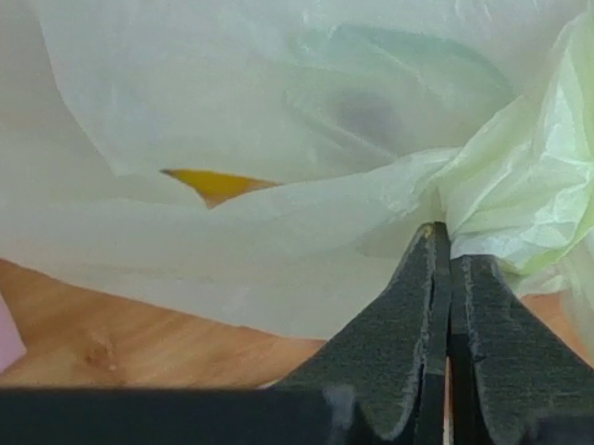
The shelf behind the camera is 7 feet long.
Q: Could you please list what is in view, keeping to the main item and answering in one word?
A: Bag
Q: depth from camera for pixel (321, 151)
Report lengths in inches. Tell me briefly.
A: The depth of pixel (321, 151) is 6.8 inches.
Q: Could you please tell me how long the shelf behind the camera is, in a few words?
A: 7 feet long
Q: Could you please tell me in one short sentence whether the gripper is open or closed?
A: The gripper is closed.
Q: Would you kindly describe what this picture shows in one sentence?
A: A dark gripper is pinching a thin, pale green plastic bag over a wooden surface, with something yellow showing past the bag's edge and a bit of something pink at the left.
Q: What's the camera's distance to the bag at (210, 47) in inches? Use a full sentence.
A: The photo places the bag at (210, 47) at a depth of 7.0 inches.
